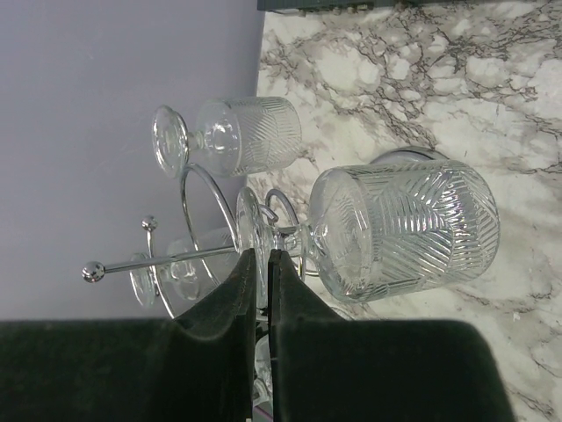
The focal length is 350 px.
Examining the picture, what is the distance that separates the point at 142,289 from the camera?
1.070 ft

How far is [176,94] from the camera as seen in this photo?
1.910ft

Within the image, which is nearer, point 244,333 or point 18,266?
point 244,333

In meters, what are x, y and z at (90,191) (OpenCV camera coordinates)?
(-0.324, -0.037, 0.570)

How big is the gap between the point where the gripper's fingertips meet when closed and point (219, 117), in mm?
173

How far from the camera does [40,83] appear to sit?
1.567ft

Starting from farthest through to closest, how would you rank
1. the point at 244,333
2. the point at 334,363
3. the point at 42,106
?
the point at 42,106
the point at 244,333
the point at 334,363

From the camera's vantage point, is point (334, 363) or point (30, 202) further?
point (30, 202)

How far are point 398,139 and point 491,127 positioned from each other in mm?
98

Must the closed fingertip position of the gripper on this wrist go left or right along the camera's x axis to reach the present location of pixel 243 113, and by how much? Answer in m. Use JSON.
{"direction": "left", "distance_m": 0.027}

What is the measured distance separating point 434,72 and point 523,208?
0.499ft

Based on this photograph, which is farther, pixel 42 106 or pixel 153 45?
pixel 153 45

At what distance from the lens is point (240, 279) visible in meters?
0.11

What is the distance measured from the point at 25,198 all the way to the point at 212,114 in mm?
414

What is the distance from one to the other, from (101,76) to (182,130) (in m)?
0.35

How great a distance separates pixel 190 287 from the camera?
34.5cm

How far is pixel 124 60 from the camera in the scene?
52.0 centimetres

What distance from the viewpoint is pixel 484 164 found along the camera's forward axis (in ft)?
1.00

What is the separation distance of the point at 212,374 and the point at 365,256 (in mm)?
135

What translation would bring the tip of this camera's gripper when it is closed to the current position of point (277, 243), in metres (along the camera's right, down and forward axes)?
(0.003, -0.005, 0.013)

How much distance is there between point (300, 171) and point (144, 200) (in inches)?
11.86

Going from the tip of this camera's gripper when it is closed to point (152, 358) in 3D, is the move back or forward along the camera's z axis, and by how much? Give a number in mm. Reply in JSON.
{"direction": "back", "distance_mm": 114}

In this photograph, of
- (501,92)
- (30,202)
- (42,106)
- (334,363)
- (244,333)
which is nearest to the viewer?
(334,363)

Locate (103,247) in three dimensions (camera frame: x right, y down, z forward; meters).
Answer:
(-0.328, 0.062, 0.621)

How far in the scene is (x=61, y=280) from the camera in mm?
603

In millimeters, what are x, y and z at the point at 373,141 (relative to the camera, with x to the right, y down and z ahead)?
(106, -85, 405)

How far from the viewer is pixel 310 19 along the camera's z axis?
0.47m
